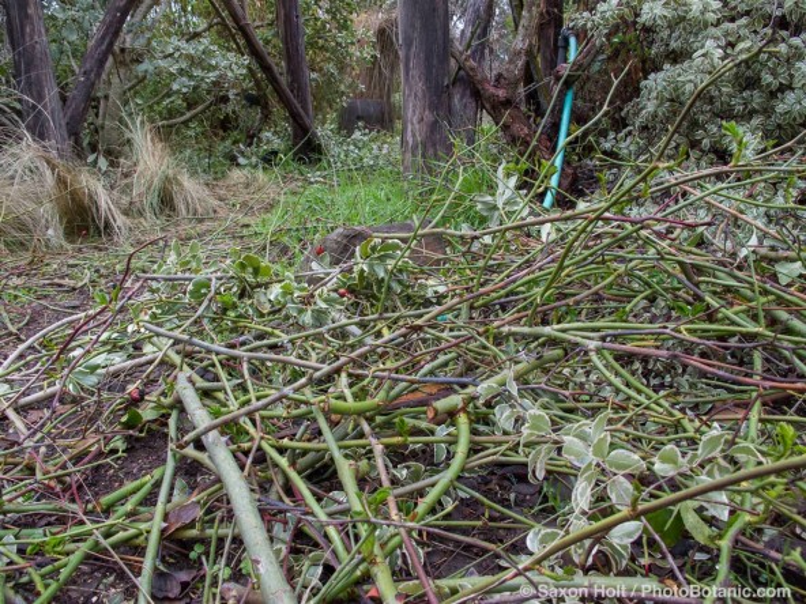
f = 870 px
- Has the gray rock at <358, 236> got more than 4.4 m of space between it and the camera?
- no
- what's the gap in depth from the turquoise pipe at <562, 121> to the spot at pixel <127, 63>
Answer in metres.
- around 1.35 m
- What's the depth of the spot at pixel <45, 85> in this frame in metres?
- around 4.27 m
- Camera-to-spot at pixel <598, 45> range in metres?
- around 3.76 m
